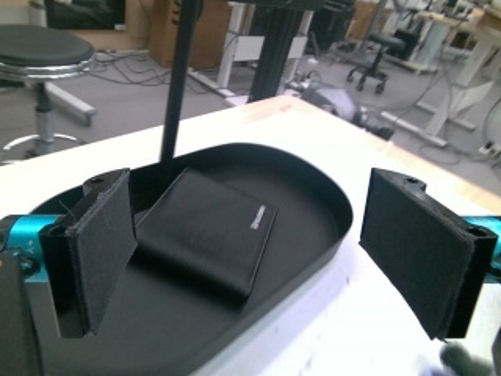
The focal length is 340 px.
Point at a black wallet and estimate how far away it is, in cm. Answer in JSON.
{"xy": [207, 231], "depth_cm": 26.9}
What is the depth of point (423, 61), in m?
3.906
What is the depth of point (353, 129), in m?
0.568
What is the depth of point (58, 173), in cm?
34.0
